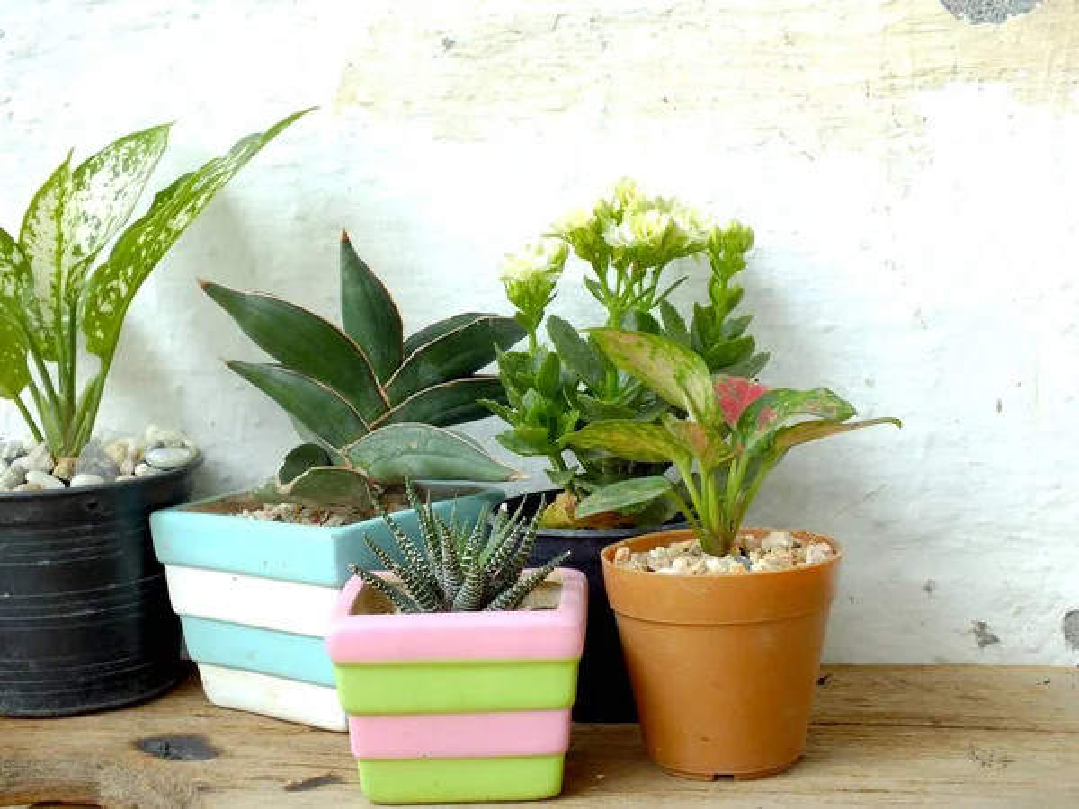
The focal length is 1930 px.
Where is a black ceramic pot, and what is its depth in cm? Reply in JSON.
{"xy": [601, 619], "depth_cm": 92.8}
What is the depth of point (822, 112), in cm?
100.3
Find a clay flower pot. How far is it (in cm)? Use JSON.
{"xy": [459, 694], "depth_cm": 83.9}
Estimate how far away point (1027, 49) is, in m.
0.990
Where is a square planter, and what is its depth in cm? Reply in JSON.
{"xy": [272, 595], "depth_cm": 94.2}
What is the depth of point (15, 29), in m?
1.061
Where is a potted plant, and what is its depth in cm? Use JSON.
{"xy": [597, 385], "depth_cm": 93.9}
